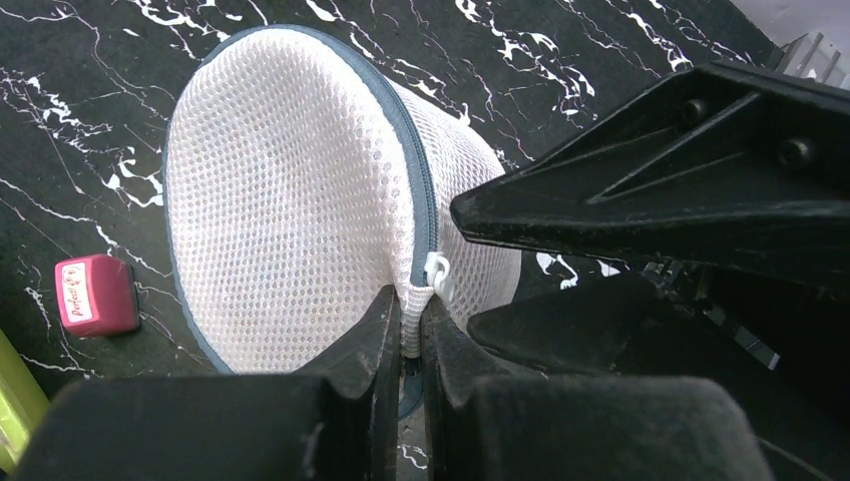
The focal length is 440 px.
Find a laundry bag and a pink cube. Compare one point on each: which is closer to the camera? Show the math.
Laundry bag: pixel (320, 164), depth ≈ 15.9 cm
Pink cube: pixel (95, 296), depth ≈ 21.9 cm
Depths: 15.9 < 21.9
Closer: laundry bag
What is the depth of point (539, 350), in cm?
13.0
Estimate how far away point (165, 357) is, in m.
0.265
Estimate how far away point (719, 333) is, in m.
0.128
